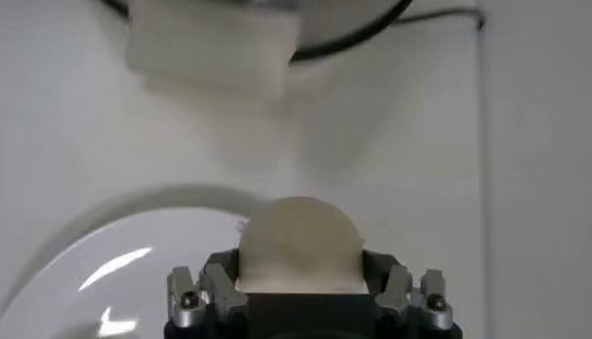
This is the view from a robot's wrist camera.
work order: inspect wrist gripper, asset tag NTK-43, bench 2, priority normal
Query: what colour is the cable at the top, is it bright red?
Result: black
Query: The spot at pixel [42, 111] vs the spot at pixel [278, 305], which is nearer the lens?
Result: The spot at pixel [278, 305].
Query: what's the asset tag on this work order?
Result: NTK-43
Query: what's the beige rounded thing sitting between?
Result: the gripper's jaws
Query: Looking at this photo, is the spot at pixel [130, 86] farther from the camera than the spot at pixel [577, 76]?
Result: No.
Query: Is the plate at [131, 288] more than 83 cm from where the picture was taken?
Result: No.
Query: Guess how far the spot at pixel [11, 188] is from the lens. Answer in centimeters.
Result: 33.4 cm.
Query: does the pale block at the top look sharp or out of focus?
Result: out of focus
